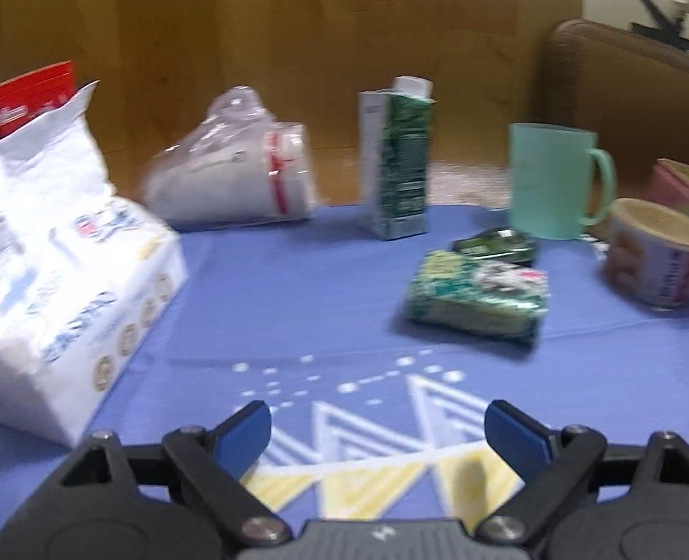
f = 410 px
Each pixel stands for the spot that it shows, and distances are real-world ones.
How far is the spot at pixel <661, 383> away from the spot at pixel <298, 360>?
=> 19.9 cm
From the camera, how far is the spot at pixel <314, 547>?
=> 5.1 cm
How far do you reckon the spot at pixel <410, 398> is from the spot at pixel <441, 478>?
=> 4.4 cm
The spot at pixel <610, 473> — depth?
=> 7.6 cm
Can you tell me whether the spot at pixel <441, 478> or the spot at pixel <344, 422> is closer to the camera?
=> the spot at pixel <441, 478>
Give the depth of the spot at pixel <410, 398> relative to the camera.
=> 17.8 cm
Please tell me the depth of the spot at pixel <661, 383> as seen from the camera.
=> 16.7 cm
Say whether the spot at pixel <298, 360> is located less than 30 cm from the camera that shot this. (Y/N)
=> Y
